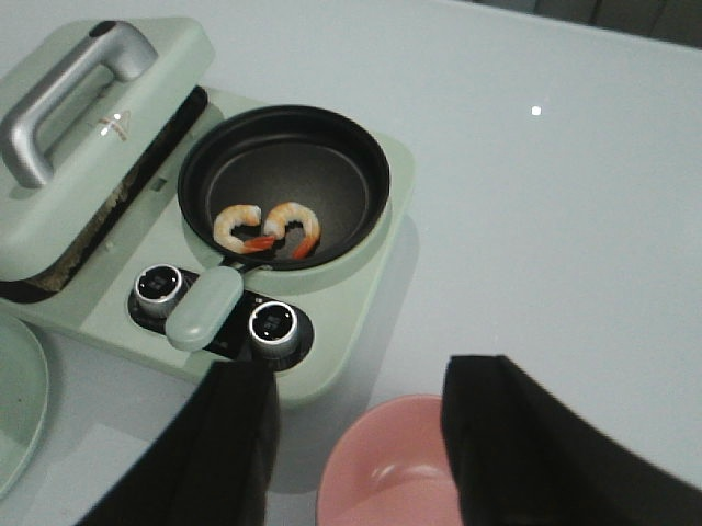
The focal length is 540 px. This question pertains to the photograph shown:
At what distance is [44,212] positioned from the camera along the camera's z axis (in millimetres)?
335

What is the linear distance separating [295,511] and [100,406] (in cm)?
16.1

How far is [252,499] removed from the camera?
7.9 cm

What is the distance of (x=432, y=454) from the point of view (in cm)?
36.0

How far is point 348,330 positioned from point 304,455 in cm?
9.3

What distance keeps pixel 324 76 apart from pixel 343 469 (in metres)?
0.443

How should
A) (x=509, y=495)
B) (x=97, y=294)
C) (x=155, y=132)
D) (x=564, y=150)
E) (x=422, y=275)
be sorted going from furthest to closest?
(x=564, y=150) → (x=422, y=275) → (x=155, y=132) → (x=97, y=294) → (x=509, y=495)

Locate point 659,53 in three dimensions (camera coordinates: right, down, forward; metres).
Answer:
(0.374, -0.237, 0.655)

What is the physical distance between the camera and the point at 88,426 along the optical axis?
38.6 centimetres

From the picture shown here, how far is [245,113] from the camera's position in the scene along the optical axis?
461 millimetres

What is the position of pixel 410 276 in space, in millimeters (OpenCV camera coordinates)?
(54, 23, 462)

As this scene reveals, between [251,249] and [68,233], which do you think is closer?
[68,233]

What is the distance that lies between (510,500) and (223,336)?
30.6cm

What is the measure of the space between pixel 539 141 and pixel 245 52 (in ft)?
1.159

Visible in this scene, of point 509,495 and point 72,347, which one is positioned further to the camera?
point 72,347

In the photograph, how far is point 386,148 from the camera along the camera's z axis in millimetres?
470

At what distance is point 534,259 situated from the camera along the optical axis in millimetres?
476

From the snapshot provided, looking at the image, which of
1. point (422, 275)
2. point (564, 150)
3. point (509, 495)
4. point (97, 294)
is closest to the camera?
point (509, 495)

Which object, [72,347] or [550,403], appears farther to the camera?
[72,347]

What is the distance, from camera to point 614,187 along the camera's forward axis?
0.527 metres

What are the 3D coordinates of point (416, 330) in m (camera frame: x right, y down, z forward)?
(0.054, 0.064, 0.432)

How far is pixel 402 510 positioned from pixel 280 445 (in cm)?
9.3

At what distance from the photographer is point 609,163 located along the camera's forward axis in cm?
54.6
